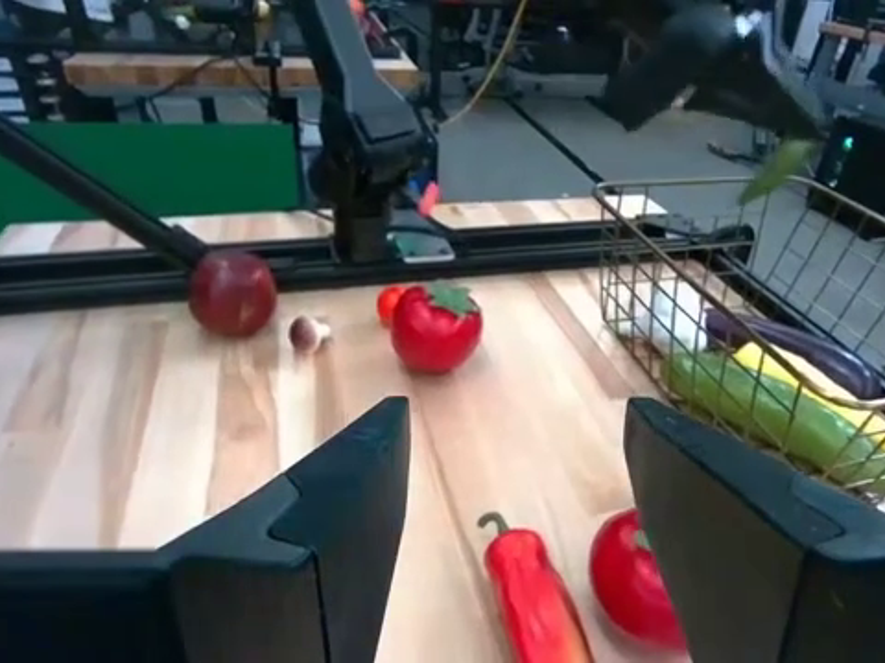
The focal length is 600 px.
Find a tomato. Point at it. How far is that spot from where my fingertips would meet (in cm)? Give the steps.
Where the fingertips would meet: pixel (533, 428), depth ≈ 10.9 cm
Tomato: pixel (436, 326), depth ≈ 43.7 cm
Forward = object depth − fingertip depth = 43.7 − 10.9 = 32.8 cm
Right of the fingertips ≈ -3.9 cm
Down from the fingertips ≈ -1.8 cm
Total distance = √(forward² + right² + down²) = √(32.8² + (-3.9)² + (-1.8)²) = 33.1 cm
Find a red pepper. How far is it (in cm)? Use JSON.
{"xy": [528, 584], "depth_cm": 28.7}
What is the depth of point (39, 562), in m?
0.035
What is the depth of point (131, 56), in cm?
135.4
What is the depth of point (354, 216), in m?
0.542
